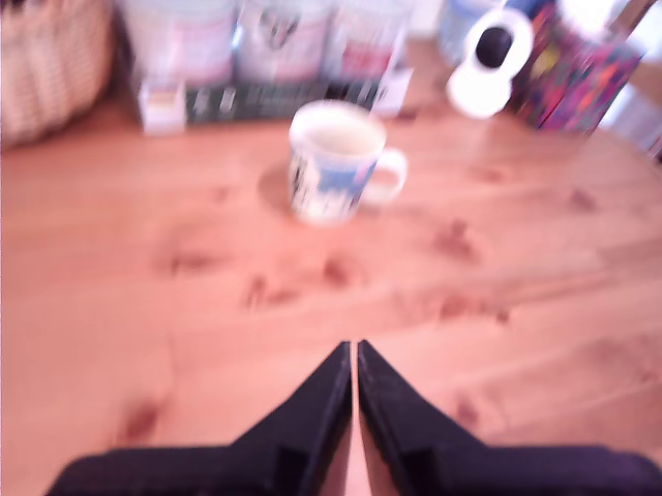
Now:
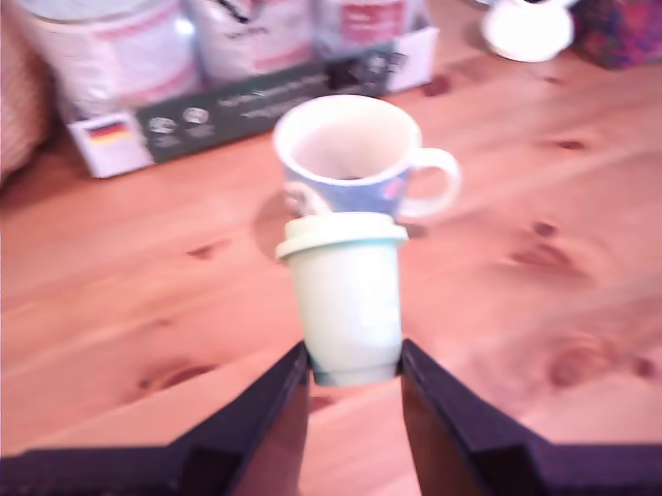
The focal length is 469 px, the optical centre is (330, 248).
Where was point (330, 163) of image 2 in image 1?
[320, 151]
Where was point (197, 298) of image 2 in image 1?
[211, 223]
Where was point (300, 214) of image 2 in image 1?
[295, 178]
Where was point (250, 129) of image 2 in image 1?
[263, 118]
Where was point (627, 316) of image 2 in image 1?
[500, 286]
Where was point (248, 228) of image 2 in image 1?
[252, 186]
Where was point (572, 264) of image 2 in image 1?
[472, 250]
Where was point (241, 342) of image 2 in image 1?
[240, 256]
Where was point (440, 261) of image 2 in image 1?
[384, 232]
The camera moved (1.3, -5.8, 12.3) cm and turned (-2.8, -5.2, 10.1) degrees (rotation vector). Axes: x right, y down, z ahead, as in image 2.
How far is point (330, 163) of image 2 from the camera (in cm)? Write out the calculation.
In image 1: (320, 151)
Lens distortion: small
With the camera's turn undone = (320, 151) rotated by (2.8, 5.2, -10.1) degrees = (343, 126)
Shift in y = 126 − 163 = -37 px
Pixels from centre = 126 − 248 = -122 px
Depth = (focal length × move down − pixels from centre × move ahead) / shift = (469 × (-5.8) − (-122) × 12.3) / (-37) = (-2720.2 − (-1500.6)) / (-37) = -1219.6 / (-37) = 33.0 cm
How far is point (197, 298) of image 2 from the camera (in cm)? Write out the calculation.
In image 1: (211, 223)
Lens distortion: small
With the camera's turn undone = (211, 223) rotated by (2.8, 5.2, -10.1) degrees = (250, 218)
Shift in y = 218 − 298 = -80 px
Pixels from centre = 218 − 248 = -30 px
Depth = (focal length × move down − pixels from centre × move ahead) / shift = (469 × (-5.8) − (-30) × 12.3) / (-80) = (-2720.2 − (-369)) / (-80) = -2351.2 / (-80) = 29.4 cm
